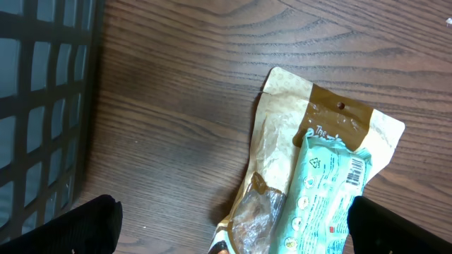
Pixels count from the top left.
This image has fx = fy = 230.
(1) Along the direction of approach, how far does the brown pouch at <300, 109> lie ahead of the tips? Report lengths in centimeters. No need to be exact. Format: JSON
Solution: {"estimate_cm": 13}
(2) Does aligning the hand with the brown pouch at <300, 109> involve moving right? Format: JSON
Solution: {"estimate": true}
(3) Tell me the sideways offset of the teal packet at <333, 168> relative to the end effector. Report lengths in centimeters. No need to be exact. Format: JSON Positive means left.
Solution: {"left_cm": -10}
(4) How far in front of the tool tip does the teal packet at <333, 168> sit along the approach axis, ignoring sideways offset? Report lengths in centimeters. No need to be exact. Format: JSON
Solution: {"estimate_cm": 10}
